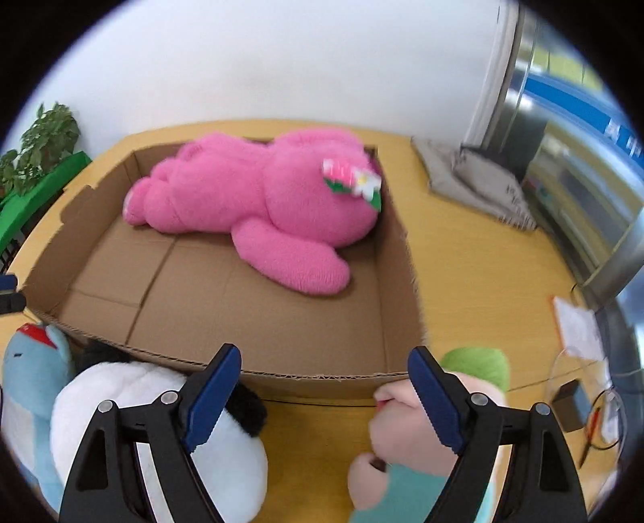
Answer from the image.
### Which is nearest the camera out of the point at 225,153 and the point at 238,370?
The point at 238,370.

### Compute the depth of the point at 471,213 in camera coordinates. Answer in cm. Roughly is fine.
44cm.

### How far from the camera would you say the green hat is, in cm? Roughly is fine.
14cm.

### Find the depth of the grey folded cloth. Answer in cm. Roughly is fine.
45cm.

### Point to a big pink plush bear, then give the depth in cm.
262,201, 25cm

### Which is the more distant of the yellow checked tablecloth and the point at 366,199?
No yellow checked tablecloth in view, so I can't say.

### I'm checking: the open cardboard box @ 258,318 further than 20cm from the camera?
Yes.

